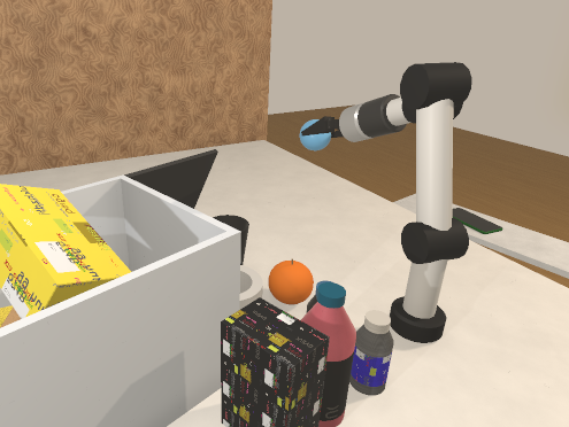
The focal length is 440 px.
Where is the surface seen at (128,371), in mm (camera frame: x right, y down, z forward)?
(-162, 163, 442)

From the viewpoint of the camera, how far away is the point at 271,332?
462 mm

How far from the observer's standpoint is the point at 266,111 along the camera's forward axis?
1.638 m

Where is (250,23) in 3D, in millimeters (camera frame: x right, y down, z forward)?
(-120, -639, 1472)

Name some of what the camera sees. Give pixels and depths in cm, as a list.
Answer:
- box (271, 380): 44.4 cm
- bottle (371, 354): 57.2 cm

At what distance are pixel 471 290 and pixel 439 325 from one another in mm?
182

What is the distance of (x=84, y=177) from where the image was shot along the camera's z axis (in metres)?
1.236

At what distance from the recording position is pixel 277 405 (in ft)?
1.479

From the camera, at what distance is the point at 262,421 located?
1.563ft

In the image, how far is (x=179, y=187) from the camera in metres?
0.841

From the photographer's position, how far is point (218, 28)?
55.84 inches

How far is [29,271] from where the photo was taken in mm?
394
